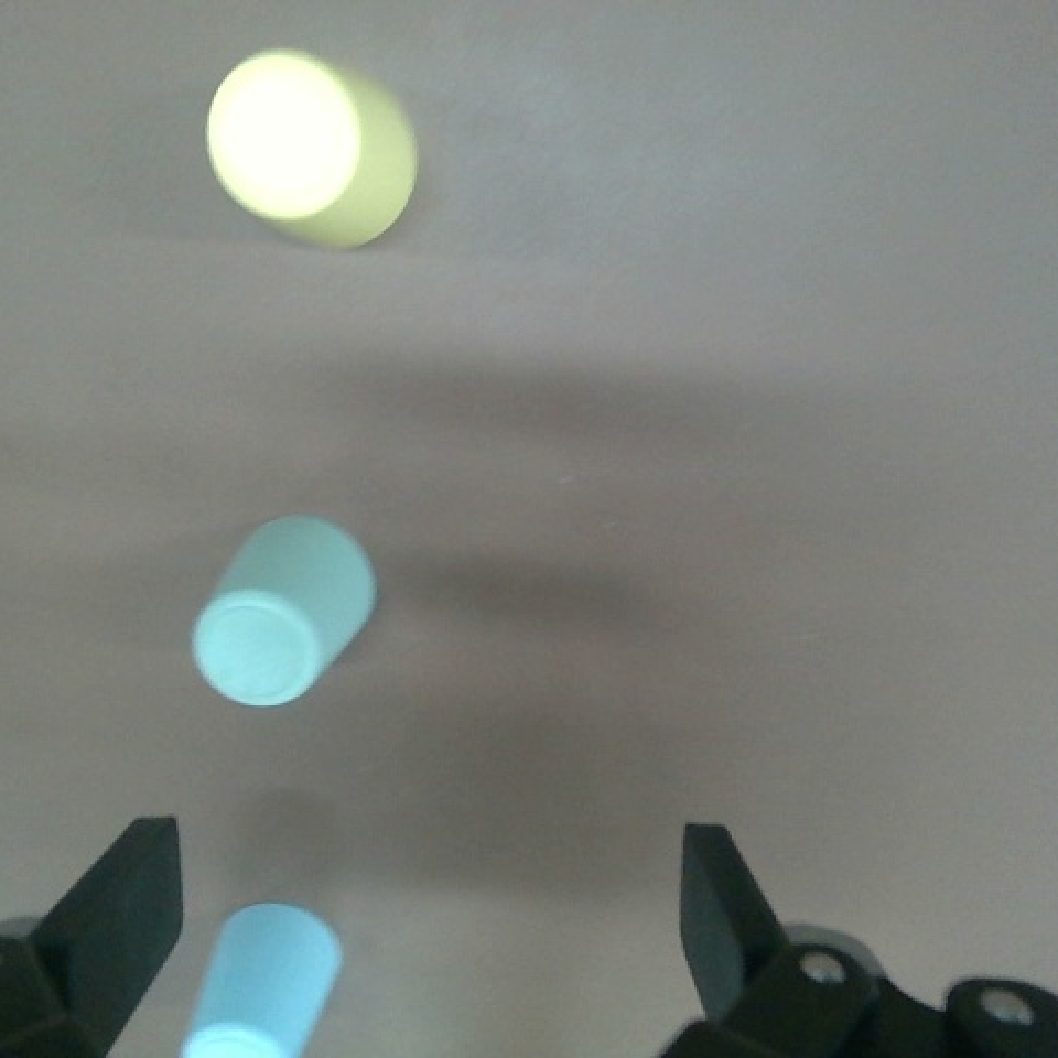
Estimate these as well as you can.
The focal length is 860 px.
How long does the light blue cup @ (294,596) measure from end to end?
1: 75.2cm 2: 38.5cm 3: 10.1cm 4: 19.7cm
3
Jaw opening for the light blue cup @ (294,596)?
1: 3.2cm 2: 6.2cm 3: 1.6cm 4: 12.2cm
2
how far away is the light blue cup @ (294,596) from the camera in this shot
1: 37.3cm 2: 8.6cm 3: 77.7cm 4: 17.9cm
1
